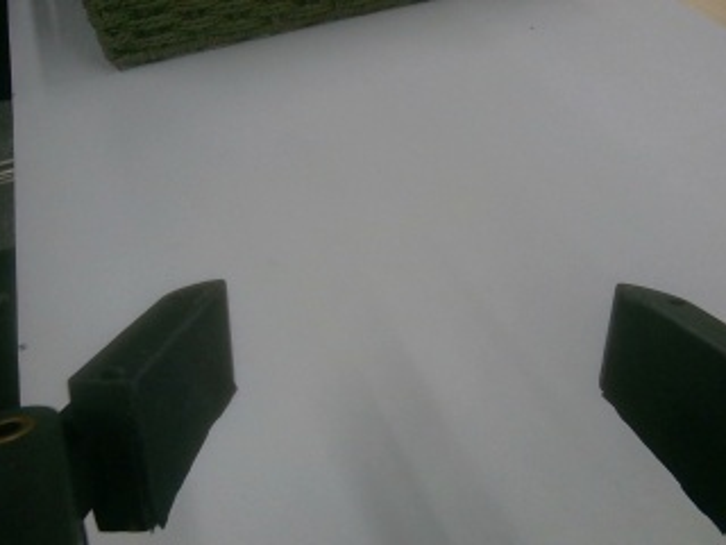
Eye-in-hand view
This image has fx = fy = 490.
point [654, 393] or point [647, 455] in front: Point [654, 393].
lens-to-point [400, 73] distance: 33.2 cm.
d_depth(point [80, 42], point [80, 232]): 11.0 cm.
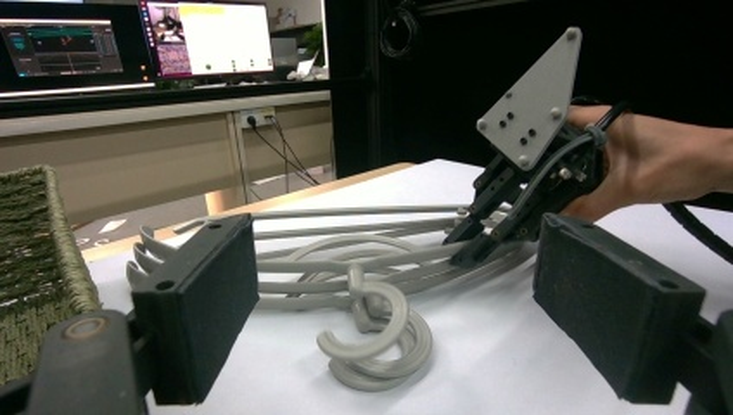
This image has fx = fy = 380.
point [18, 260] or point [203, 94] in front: Point [18, 260].
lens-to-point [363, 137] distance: 162.4 cm.
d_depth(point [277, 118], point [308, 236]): 132.4 cm.
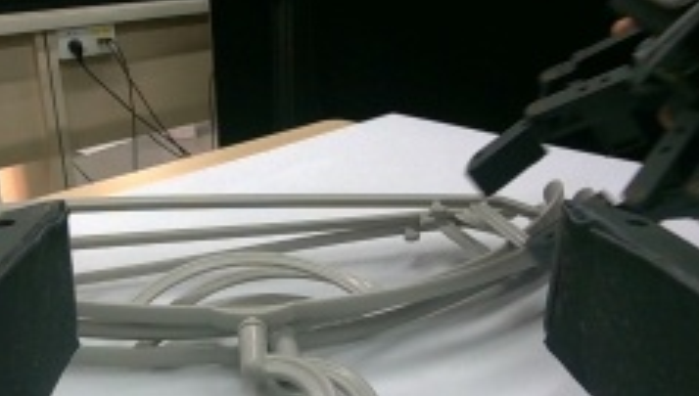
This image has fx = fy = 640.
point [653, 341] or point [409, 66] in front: Point [653, 341].
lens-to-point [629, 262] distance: 9.0 cm.
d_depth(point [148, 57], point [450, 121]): 45.3 cm.
